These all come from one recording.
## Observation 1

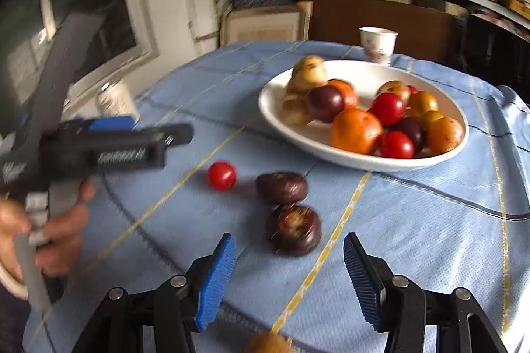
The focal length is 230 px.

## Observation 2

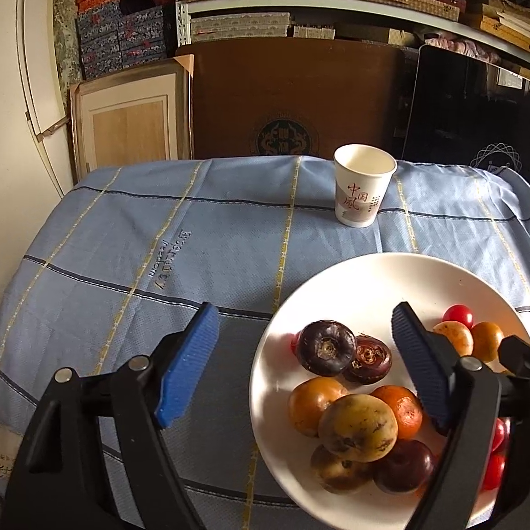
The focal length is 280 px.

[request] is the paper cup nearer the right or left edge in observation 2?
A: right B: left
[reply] A: right
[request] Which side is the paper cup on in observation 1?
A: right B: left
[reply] A: right
